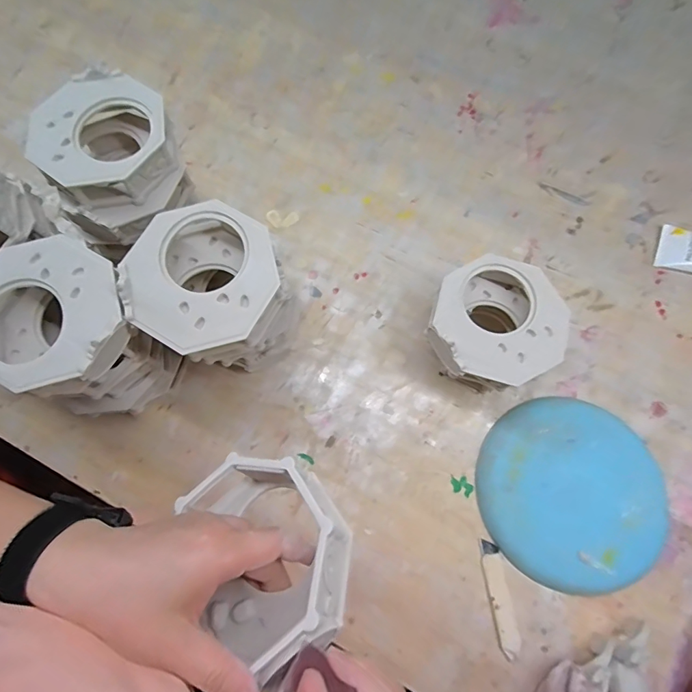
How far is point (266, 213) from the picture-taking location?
544mm

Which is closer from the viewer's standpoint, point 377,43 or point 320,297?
point 320,297

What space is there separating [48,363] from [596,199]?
0.629 metres

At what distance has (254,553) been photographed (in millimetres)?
250

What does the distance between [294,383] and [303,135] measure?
1.085 feet

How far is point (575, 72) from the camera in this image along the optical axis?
63.4 cm

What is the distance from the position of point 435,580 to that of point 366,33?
2.287 ft

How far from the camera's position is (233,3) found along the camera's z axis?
62.2 centimetres

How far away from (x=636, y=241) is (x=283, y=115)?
475 mm

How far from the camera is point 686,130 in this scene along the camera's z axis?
0.620 m

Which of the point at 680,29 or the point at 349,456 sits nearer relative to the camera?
the point at 349,456

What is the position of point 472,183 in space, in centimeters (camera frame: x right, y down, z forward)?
(15.9, -20.9, 57.9)

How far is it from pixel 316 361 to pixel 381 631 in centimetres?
27.2

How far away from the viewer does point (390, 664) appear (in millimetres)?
449

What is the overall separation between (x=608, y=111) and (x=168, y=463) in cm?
71.3

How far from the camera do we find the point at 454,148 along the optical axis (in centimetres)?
58.8

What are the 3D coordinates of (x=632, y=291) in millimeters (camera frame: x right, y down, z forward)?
(336, -66, 561)

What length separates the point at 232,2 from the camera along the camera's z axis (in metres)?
0.622

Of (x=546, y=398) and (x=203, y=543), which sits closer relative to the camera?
(x=203, y=543)

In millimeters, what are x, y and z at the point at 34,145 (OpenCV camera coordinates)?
(-265, -170, 347)

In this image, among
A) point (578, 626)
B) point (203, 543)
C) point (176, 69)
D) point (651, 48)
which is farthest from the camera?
point (651, 48)

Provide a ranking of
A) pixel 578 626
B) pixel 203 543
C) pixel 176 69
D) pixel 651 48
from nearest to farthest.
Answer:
pixel 203 543 → pixel 578 626 → pixel 176 69 → pixel 651 48

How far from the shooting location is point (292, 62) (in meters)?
0.603
